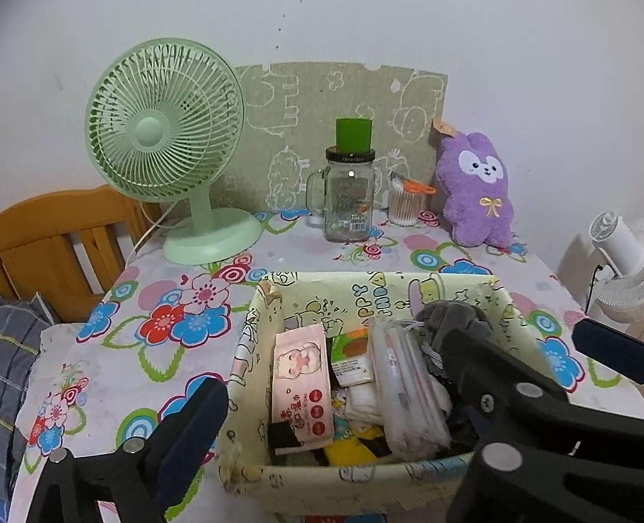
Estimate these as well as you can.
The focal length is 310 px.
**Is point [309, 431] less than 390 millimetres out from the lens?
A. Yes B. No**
A. Yes

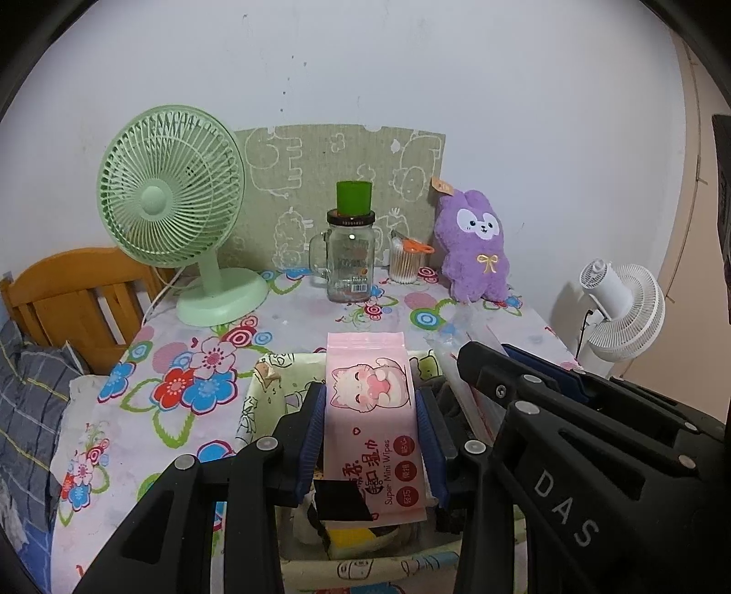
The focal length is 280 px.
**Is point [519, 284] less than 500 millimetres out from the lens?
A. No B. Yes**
A. No

